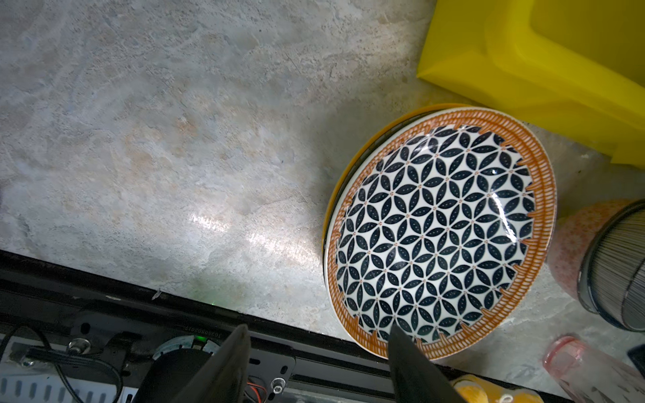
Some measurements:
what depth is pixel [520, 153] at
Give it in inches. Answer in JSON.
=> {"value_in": 7.0}
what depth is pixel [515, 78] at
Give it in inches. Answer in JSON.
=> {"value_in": 5.7}
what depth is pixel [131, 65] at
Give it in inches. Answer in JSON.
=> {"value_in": 6.3}
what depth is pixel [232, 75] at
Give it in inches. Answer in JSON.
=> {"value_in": 6.8}
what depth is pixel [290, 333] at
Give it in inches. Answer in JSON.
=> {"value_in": 9.6}
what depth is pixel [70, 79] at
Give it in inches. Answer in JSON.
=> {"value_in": 6.1}
